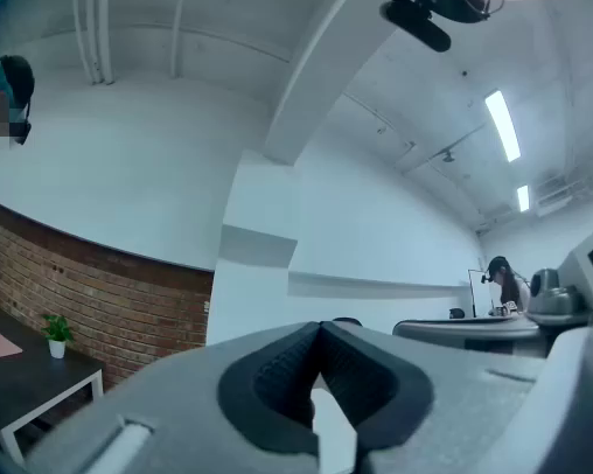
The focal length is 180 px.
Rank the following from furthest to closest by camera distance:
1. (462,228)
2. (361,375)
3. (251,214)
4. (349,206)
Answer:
(462,228) → (349,206) → (251,214) → (361,375)

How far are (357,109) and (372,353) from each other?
7.175ft

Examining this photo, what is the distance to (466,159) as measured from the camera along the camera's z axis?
69.75 inches

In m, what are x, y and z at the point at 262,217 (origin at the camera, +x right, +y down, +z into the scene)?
(-0.186, -0.103, 0.946)

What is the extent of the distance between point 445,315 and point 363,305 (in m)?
1.686

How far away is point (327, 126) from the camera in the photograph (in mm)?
1836

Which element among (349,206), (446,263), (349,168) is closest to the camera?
(349,206)

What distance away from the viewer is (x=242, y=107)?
1.459m

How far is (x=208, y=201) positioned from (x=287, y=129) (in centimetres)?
65.4

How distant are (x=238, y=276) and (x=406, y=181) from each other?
2525 mm

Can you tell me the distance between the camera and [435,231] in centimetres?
213.3

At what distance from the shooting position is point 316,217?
4.351 feet

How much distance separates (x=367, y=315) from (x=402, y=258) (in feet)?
2.268

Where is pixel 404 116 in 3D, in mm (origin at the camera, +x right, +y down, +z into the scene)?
(1243, -1468, 1617)

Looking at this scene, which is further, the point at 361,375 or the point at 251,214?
the point at 251,214

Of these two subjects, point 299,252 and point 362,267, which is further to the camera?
point 362,267

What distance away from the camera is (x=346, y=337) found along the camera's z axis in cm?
8.4

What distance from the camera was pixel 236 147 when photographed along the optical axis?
1292mm

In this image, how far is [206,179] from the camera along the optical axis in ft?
3.662

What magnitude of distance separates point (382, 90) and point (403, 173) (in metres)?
1.246

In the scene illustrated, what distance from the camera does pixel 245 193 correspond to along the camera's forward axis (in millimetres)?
954

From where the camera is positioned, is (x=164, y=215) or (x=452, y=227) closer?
(x=164, y=215)

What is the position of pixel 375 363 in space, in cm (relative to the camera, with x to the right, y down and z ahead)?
(3.2, 5.4, 6.0)
